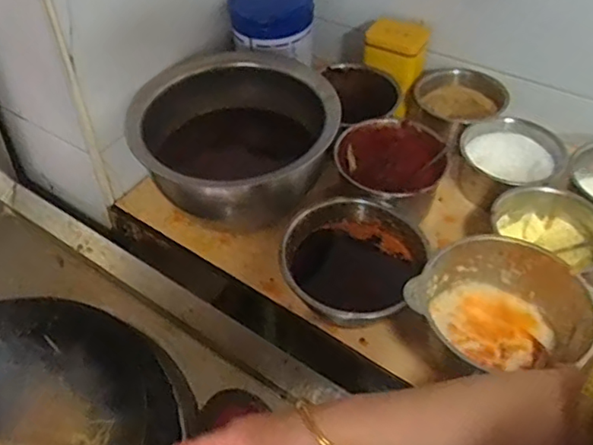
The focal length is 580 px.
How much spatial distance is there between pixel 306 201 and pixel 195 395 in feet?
1.007

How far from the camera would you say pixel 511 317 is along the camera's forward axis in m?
0.743

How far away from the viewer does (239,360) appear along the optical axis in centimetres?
78.2

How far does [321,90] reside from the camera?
0.818 m

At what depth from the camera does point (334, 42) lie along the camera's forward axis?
3.582ft

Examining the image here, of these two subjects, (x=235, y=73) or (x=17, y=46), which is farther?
(x=235, y=73)

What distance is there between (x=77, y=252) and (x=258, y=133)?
355 millimetres

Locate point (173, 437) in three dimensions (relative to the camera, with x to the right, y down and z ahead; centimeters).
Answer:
(-13.7, 23.4, 63.0)

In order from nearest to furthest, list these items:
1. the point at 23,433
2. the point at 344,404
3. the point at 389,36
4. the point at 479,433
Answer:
1. the point at 479,433
2. the point at 344,404
3. the point at 23,433
4. the point at 389,36

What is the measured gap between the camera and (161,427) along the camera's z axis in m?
0.626

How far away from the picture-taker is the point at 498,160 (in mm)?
868

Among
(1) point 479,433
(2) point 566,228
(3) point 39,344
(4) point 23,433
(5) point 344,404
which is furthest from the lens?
(2) point 566,228

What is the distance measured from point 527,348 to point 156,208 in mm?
534

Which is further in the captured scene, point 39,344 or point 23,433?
point 39,344

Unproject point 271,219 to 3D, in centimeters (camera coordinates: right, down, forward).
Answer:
(-3.9, -0.5, 80.9)

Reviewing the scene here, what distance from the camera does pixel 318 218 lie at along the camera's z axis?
2.644 ft

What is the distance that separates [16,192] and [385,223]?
606 millimetres

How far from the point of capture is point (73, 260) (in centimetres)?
89.1

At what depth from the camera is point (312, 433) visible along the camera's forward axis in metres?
0.472

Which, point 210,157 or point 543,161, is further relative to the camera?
point 210,157

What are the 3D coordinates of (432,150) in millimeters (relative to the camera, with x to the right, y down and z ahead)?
(192, -106, 870)

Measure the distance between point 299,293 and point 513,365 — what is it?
0.814 feet

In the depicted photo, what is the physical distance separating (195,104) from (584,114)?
593mm
